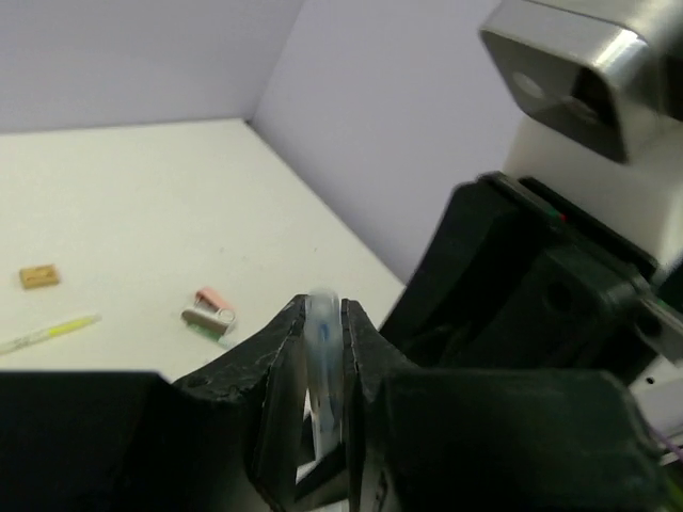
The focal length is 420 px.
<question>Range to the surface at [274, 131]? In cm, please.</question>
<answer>I'd say 93.6 centimeters.</answer>
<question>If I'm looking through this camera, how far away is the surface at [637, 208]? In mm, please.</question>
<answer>I'd estimate 112 millimeters.</answer>
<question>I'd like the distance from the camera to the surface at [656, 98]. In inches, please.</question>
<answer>That's 3.5 inches.</answer>
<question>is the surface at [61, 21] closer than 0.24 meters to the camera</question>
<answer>nope</answer>
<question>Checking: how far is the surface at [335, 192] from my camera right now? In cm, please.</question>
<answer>It's roughly 89.6 centimeters from the lens.</answer>
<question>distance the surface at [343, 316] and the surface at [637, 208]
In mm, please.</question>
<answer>The distance is about 86 millimeters.</answer>
